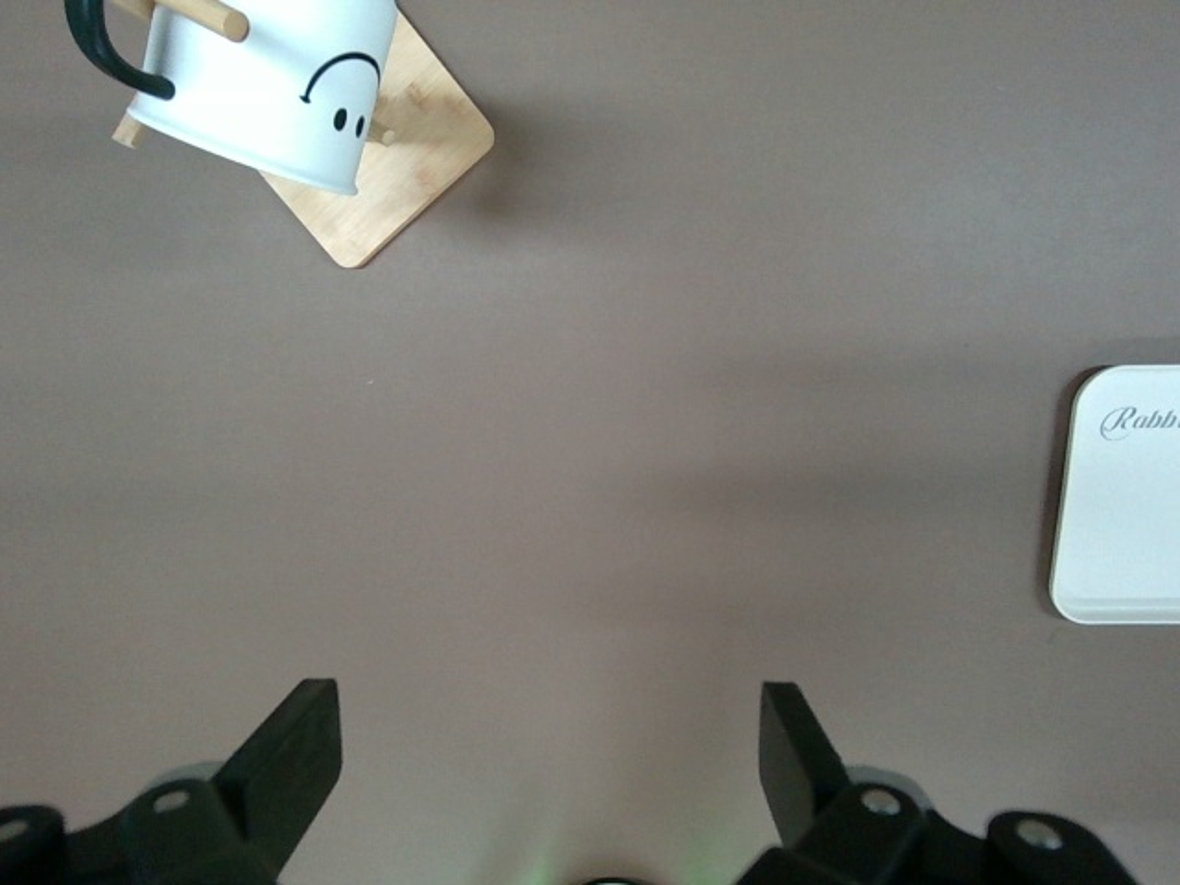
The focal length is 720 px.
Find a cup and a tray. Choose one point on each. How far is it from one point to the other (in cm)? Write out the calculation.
Cup: pixel (275, 83), depth ≈ 26.2 cm
Tray: pixel (1120, 498), depth ≈ 58.2 cm
Difference across the image ≈ 57.7 cm
Depth difference = 58.2 - 26.2 = 32.0 cm
Straight-line distance = √(difference across the image² + depth difference²) = √(57.7² + 32.0²) = 66.0 cm
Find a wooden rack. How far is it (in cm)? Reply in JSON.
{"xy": [408, 168], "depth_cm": 54.1}
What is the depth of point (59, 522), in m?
0.620
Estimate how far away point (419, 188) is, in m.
0.544
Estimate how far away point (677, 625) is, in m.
0.624
